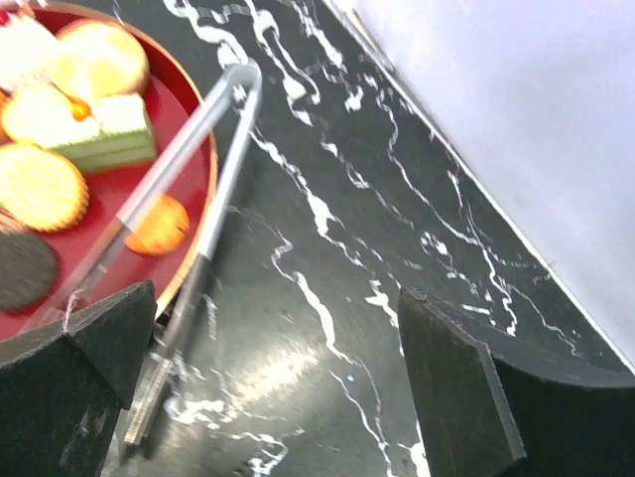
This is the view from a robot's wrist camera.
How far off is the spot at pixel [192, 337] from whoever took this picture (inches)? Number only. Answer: 10
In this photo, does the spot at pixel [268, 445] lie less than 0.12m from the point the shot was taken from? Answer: Nope
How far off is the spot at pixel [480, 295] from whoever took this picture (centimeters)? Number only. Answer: 28
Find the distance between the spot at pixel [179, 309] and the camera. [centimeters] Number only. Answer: 22
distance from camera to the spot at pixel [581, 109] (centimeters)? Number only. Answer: 26
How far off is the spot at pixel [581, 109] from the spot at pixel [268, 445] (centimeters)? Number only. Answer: 27
